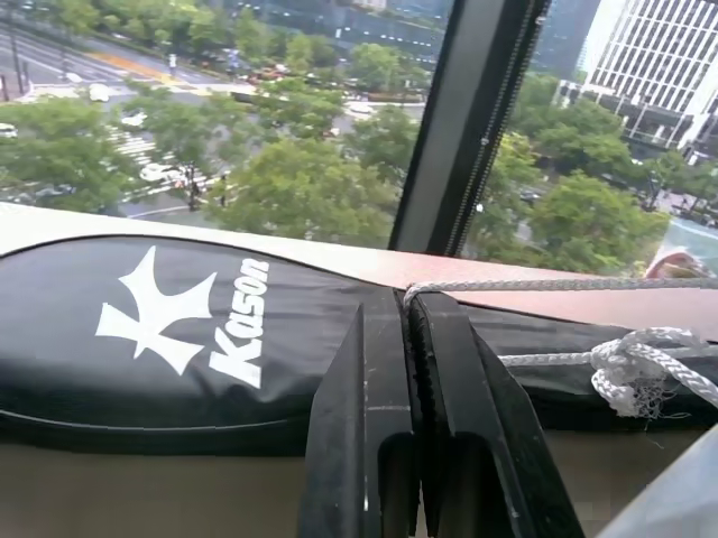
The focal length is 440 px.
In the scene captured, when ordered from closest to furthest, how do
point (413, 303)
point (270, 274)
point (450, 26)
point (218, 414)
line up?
1. point (413, 303)
2. point (218, 414)
3. point (270, 274)
4. point (450, 26)

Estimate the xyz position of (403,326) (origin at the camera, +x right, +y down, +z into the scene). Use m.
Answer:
(0.008, 0.011, 0.083)

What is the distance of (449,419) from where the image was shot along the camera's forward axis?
0.060m

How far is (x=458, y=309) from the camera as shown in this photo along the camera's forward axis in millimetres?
85

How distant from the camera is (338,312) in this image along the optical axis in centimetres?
28.1

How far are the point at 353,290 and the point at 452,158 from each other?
26.85 inches

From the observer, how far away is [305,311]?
10.76 inches

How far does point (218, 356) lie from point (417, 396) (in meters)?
0.177

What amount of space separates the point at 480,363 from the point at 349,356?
0.022 m

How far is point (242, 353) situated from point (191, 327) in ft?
0.113

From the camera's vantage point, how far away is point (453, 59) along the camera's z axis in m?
0.886

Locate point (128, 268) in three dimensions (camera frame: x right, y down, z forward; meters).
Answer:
(-0.141, -0.001, 0.269)

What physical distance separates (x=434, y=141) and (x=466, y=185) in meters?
0.124

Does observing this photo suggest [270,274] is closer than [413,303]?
No

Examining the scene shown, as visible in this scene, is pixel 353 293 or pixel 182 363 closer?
pixel 182 363

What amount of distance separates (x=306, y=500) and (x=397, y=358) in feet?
0.084

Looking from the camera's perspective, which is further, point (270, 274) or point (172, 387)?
point (270, 274)

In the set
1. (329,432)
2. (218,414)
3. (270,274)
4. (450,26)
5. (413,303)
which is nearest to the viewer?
(329,432)

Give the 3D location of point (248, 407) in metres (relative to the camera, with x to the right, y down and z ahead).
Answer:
(-0.052, 0.065, 0.208)

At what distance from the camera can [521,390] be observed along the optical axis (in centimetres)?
6.8

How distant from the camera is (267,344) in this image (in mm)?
239

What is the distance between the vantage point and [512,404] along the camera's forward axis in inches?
2.56

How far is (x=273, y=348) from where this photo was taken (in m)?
0.238
